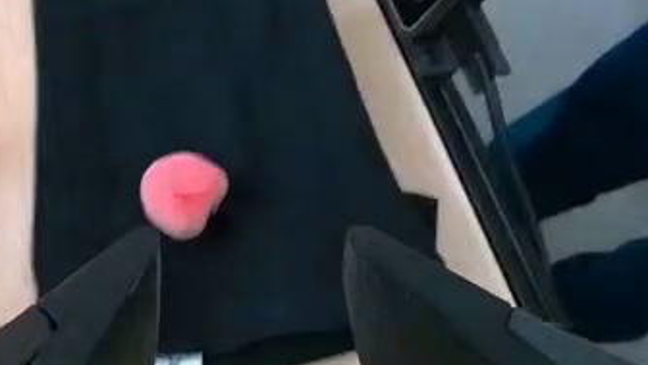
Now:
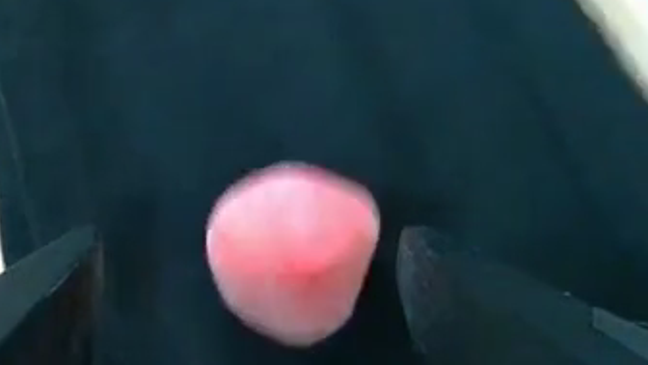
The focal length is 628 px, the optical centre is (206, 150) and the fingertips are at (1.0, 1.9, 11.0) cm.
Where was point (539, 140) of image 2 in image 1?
[321, 163]
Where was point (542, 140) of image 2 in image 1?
[323, 163]
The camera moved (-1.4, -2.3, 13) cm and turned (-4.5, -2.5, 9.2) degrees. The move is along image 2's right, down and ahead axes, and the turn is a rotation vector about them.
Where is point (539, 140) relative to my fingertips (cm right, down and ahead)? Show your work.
Match in image 1: (321, 163)
Lens distortion: small
With the camera's turn undone = (321, 163) rotated by (4.5, 2.5, -9.2) degrees = (346, 93)
Parallax in x = 346 - 539 = -193 px
Pixels from centre = 346 - 206 = 140 px
Depth = (focal length * move right - pixels from centre * move ahead) / parallax = (628 * (-1.4) - 140 * 13) / (-193) = (-879.2 - 1820) / (-193) = -2699.2 / (-193) = 14.0 cm
Right of the camera = (x - centre x) * depth / focal length = (539 - 206) * 14.0 / 628 = 7.4 cm
Down from the camera = (y - centre y) * depth / focal length = (140 - 150) * 14.0 / 628 = -0.2 cm
From the fingertips = (right, down, depth) - fingertips = (7.4, -0.2, 14.0) - (1.0, 1.9, 11.0) = (6.4, -2.1, 3.0) cm
Would closing now pinch that exact spot? no
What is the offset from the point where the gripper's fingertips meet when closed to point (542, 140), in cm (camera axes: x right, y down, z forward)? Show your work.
Match in image 1: (323, 163)
Lens distortion: small
With the camera's turn undone = (323, 163) rotated by (4.5, 2.5, -9.2) degrees = (348, 92)
Parallax in x = 348 - 542 = -194 px
Pixels from centre = 348 - 206 = 142 px
Depth = (focal length * move right - pixels from centre * move ahead) / parallax = (628 * (-1.4) - 142 * 13) / (-194) = (-879.2 - 1846) / (-194) = -2725.2 / (-194) = 14.0 cm
Right of the camera = (x - centre x) * depth / focal length = (542 - 206) * 14.0 / 628 = 7.5 cm
Down from the camera = (y - centre y) * depth / focal length = (140 - 150) * 14.0 / 628 = -0.2 cm
From the fingertips = (right, down, depth) - fingertips = (7.5, -0.2, 14.0) - (1.0, 1.9, 11.0) = (6.5, -2.1, 3.0) cm
Would closing now pinch that exact spot? no
